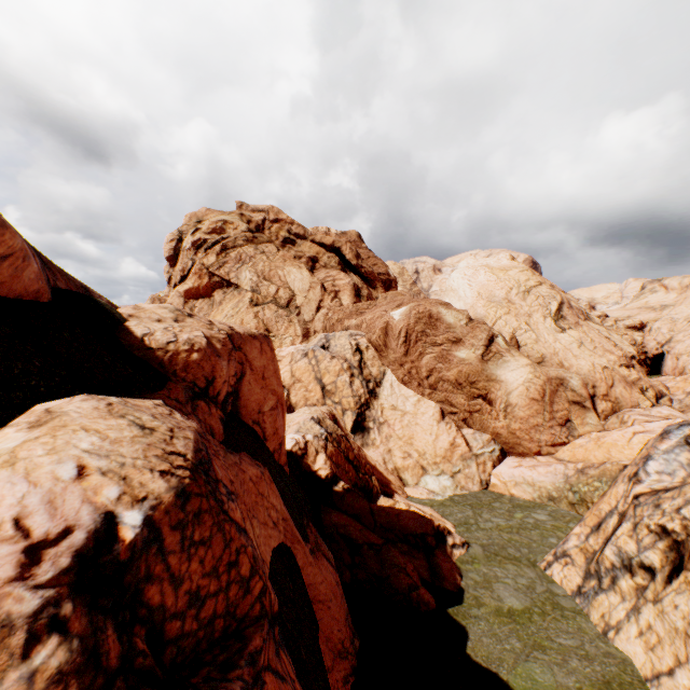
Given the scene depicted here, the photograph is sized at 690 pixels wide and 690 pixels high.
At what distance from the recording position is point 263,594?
3.69 metres

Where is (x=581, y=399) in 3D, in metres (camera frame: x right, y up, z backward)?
(18.50, -4.26, -26.97)

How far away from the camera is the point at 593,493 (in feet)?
63.6

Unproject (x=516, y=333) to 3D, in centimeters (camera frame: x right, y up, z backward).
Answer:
(1639, 108, -3288)

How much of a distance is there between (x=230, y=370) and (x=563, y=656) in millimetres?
12365

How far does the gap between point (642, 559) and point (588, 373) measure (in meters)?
22.2

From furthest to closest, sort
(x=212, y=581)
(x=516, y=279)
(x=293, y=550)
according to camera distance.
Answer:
(x=516, y=279), (x=293, y=550), (x=212, y=581)

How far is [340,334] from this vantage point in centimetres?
3097

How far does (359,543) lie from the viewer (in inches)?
535

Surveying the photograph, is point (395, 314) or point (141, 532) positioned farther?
point (395, 314)

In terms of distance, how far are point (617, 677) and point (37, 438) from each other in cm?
1429

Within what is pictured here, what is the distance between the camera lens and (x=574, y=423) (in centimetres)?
2583

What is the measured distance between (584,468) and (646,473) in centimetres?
881

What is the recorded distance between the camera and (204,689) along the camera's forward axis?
2654mm

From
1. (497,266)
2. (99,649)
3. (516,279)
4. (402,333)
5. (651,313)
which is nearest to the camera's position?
(99,649)

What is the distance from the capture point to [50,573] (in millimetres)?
2178

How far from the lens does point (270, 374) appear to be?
36.0 feet

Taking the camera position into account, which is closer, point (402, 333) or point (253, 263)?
point (402, 333)

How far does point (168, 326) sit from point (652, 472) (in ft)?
54.5

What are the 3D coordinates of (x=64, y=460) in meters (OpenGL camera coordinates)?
(-2.39, -0.99, -2.94)

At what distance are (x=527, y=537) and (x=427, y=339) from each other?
15631 millimetres

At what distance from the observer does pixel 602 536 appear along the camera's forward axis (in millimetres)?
12586

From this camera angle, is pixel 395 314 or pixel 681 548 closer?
pixel 681 548
